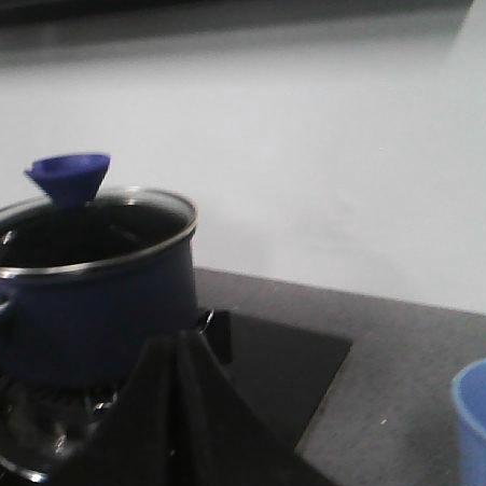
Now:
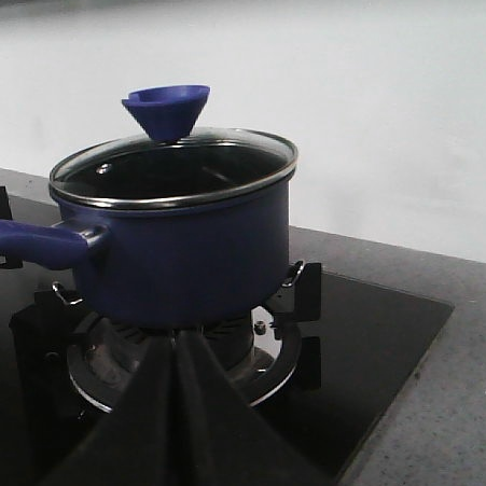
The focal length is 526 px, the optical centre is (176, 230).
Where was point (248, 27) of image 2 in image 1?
[153, 83]
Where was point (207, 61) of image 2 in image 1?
[116, 115]
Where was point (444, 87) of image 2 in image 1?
[330, 139]
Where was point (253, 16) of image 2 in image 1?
[157, 74]
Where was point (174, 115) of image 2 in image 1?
[76, 184]
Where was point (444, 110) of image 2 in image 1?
[332, 159]
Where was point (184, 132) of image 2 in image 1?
[88, 197]
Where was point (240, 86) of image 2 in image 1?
[149, 138]
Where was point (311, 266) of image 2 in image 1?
[218, 315]
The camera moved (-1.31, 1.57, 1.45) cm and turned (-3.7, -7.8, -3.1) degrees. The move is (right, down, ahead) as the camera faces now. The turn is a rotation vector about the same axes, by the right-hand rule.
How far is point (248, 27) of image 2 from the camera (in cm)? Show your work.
In image 1: (153, 83)
Lens distortion: small
Corrected for the turn = (153, 83) rotated by (3.7, 7.8, 3.1) degrees = (234, 46)
Shift in y = 46 - 27 = 19 px
Pixels from centre = 46 - 230 = -184 px
Depth = (focal length × move down - pixels from centre × move ahead) / shift = (526 × 1.57 - (-184) × 1.45) / 19 = (825.82 - (-266.8)) / 19 = 1092.62 / 19 = 57.5 cm
